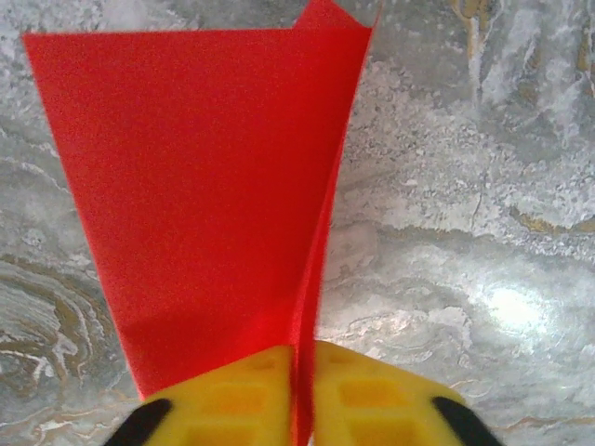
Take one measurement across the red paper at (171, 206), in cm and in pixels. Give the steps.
True size ≈ 11.8 cm
Edge pixels: (143, 394), (198, 32)
Size in the image = sqrt((198 - 143)^2 + (394 - 32)^2) = 366 px
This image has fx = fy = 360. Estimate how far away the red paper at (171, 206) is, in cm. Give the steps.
Distance from the camera = focal length * true size / size in the image = 360 * 11.8 / 366 = 11.6 cm
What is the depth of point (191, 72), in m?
0.102
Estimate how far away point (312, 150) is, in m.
0.107
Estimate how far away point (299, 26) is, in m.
0.100
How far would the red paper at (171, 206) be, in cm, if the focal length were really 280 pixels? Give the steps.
Distance from the camera = focal length * true size / size in the image = 280 * 11.8 / 366 = 9.0 cm
